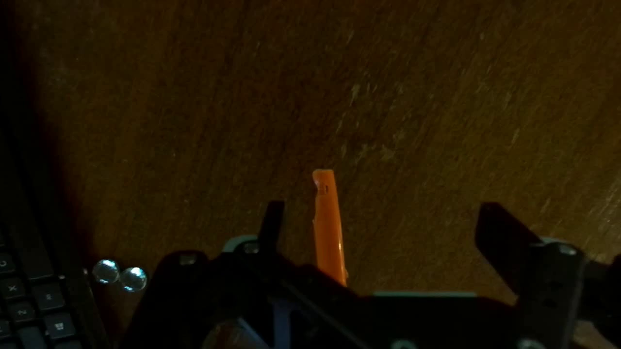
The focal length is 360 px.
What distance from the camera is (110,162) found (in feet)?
0.795

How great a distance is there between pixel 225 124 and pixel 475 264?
218mm

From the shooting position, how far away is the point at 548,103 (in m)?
0.250

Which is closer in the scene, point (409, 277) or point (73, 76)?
point (73, 76)

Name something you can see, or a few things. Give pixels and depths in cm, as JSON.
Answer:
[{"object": "slice", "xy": [330, 230], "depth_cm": 21.7}, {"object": "keyboard", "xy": [37, 291], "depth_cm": 24.4}]

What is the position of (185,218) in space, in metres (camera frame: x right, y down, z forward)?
(-0.092, 0.031, 0.256)

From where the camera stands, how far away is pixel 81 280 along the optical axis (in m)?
0.253

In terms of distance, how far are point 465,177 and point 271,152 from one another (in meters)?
0.143

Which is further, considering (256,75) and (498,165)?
(498,165)

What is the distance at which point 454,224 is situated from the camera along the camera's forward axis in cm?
27.0

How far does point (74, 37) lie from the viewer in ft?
0.726

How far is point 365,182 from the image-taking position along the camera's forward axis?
257 mm

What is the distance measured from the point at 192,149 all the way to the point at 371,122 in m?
0.124

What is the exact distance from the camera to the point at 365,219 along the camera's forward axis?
0.265 metres

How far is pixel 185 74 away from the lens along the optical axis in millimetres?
231

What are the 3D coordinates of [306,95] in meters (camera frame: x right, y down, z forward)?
(-0.004, -0.054, 0.239)

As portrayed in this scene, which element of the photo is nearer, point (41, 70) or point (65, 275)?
point (41, 70)

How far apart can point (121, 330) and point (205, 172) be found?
0.481ft
